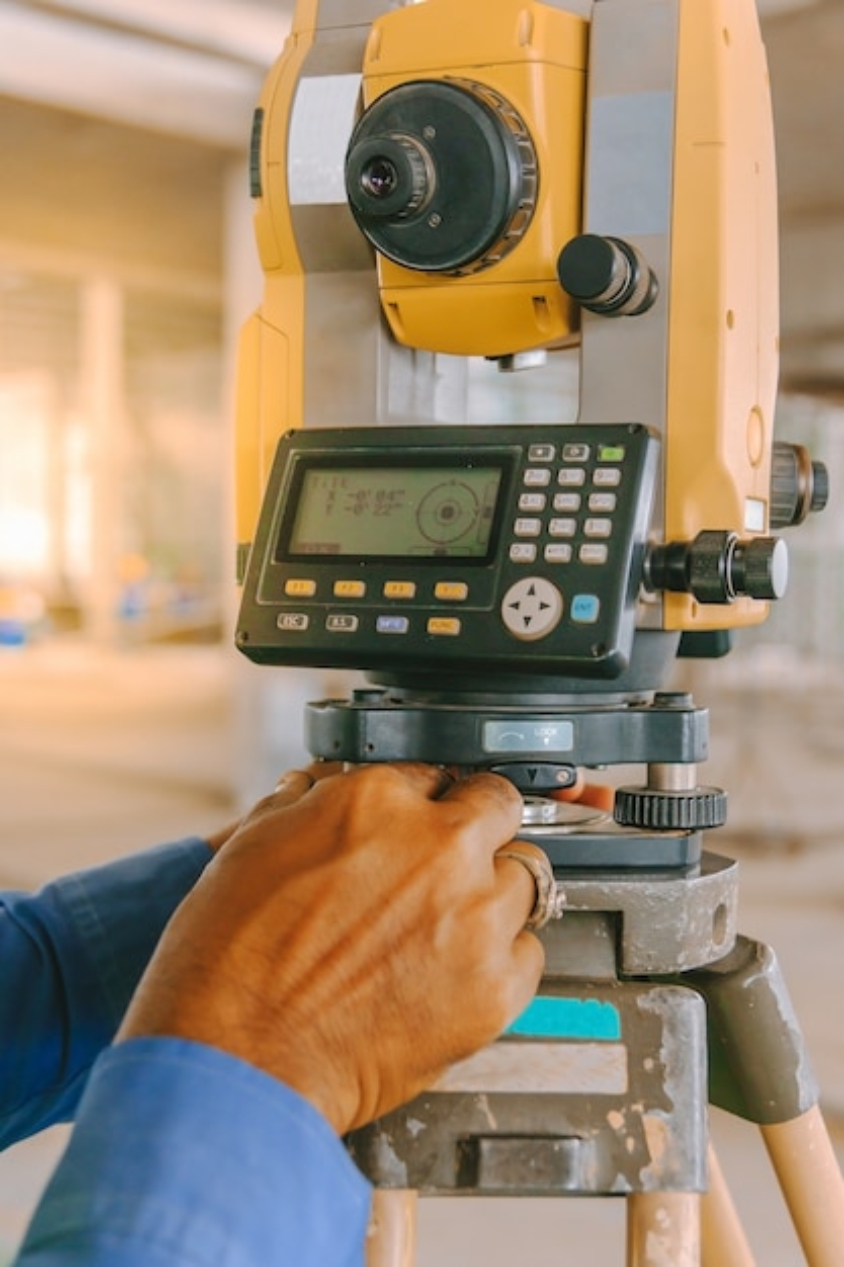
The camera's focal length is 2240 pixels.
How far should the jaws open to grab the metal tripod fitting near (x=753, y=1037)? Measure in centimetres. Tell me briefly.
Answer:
The true width of the metal tripod fitting near (x=753, y=1037) is 4.5 centimetres.
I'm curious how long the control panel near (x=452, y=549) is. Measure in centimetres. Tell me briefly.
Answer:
From one end to the other, the control panel near (x=452, y=549) is roughly 18.6 centimetres.
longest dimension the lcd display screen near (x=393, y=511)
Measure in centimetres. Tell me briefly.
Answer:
The longest measurement of the lcd display screen near (x=393, y=511) is around 9.8 centimetres.
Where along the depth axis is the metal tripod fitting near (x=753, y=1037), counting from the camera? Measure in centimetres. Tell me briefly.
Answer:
The z-distance from the camera to the metal tripod fitting near (x=753, y=1037) is 108.8 centimetres.
